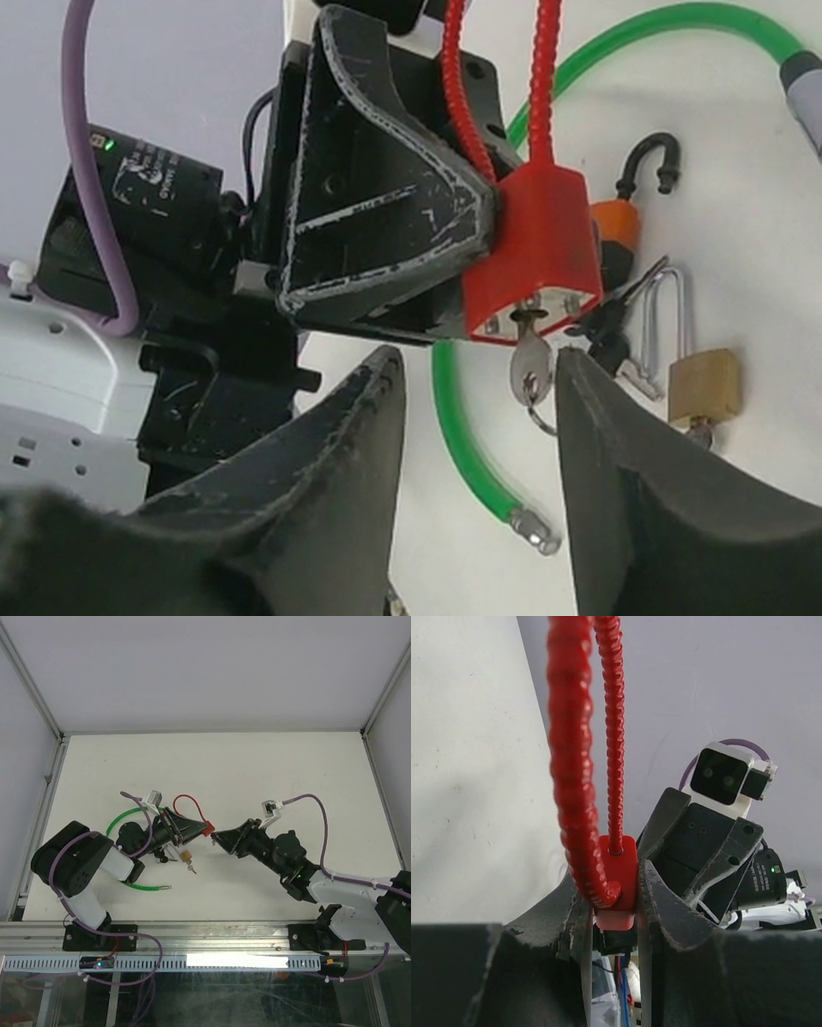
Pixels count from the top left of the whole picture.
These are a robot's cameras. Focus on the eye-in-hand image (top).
depth of pixel (x=753, y=115)
roughly 0.33 m
How much distance separates the camera from the rigid red lock at (x=535, y=258)?
roughly 0.15 m
Quick one: depth of pixel (x=299, y=597)?
roughly 0.07 m
